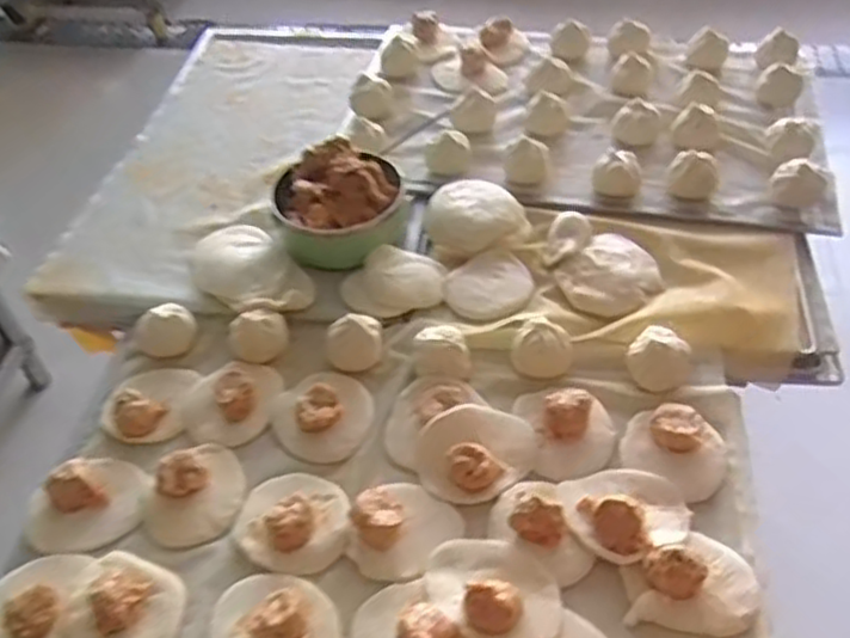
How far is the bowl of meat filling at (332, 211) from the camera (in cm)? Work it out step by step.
Opposite edges: (271, 205), (409, 205)
Real span ≈ 15.2 cm
Span in the image = 409 - 271 = 138 px
Focal length ≈ 820 px
Distance = focal length * real span / span in the image = 820 * 15.2 / 138 = 90.3 cm
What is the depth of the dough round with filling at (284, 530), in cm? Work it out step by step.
Opposite edges: (233, 525), (349, 525)
Real span ≈ 9.5 cm
Span in the image = 349 - 233 = 116 px
Distance = focal length * real span / span in the image = 820 * 9.5 / 116 = 67.2 cm
